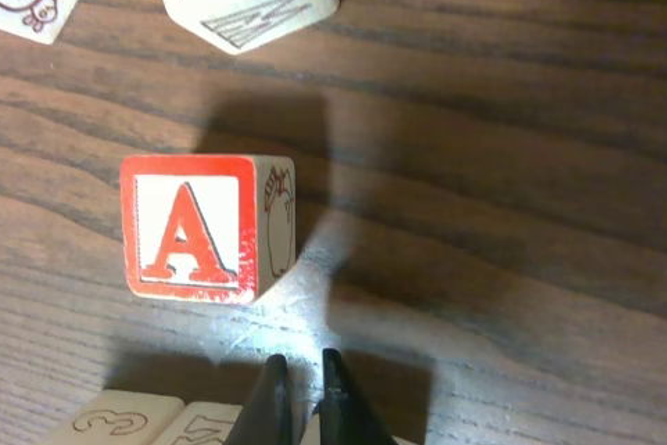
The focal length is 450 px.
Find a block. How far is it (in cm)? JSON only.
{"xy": [208, 204], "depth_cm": 8.8}
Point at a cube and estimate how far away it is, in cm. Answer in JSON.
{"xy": [243, 13], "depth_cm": 8.9}
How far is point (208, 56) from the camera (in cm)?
11.5
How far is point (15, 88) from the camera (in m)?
0.131
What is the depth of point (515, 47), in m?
0.097
